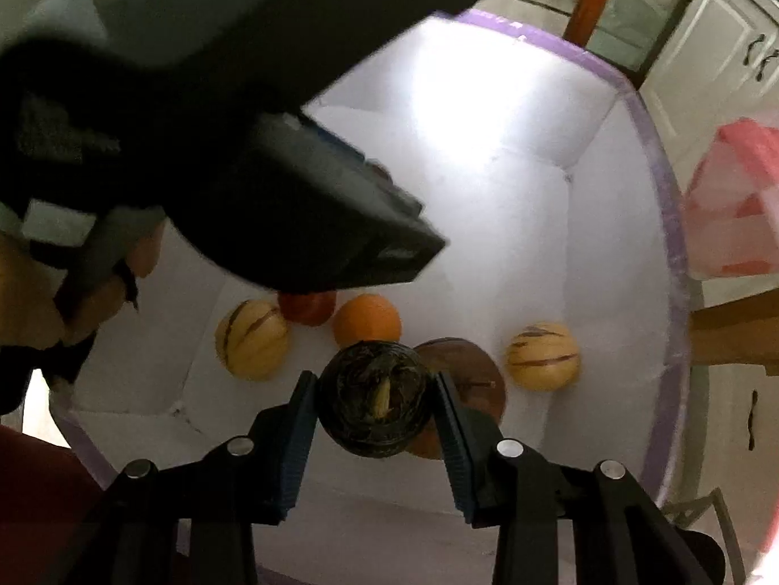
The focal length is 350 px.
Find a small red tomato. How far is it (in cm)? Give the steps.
Location: (314, 309)
Edge pixels: (280, 310), (334, 308)
Size in pixels = √((334 − 280)² + (310 − 308)²) = 54 px
Real size ≈ 3.2 cm
Distance from the camera = focal length × real size / size in pixels = 350 × 3.2 / 54 = 20.7 cm
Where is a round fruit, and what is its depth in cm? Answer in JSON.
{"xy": [251, 337], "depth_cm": 18.3}
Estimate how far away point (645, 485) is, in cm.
8.9
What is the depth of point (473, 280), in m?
0.229
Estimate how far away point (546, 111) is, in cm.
22.1
